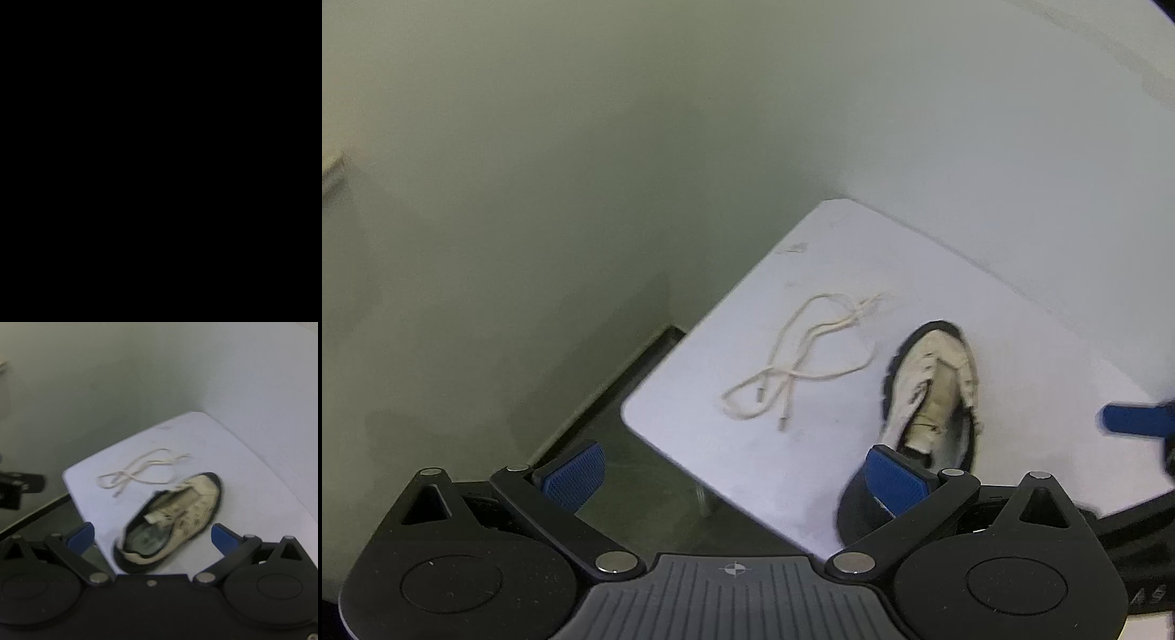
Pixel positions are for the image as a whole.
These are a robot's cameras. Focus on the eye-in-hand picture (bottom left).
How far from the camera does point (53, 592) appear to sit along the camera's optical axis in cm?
4.3

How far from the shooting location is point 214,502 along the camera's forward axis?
338 millimetres

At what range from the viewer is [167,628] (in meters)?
0.04

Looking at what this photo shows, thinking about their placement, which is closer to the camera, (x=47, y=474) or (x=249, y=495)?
(x=249, y=495)

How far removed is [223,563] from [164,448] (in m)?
0.43

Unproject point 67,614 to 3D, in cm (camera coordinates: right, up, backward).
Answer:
(-2.6, -3.7, -3.5)

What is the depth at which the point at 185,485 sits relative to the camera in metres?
0.33

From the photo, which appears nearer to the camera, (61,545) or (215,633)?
(215,633)

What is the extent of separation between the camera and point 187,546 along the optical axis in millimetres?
327

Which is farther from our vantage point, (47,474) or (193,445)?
(47,474)

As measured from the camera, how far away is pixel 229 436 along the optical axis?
514mm

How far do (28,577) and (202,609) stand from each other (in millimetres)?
60

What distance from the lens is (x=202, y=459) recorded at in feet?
1.51

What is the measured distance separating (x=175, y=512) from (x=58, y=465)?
726mm

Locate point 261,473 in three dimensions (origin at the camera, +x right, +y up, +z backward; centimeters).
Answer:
(27.7, 2.4, -43.6)

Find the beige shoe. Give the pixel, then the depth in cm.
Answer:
(173, 515), 29.7 cm

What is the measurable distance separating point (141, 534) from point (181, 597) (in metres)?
0.27

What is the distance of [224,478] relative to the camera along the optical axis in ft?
1.39
